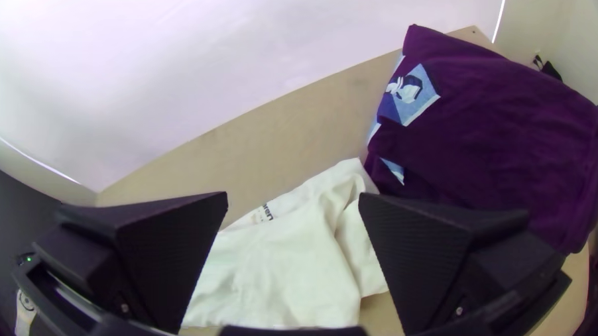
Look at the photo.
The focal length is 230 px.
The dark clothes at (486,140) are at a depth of 15 cm.
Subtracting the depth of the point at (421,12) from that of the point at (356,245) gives -15 cm.
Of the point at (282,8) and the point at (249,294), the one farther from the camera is the point at (282,8).
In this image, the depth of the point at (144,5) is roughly 26 cm.
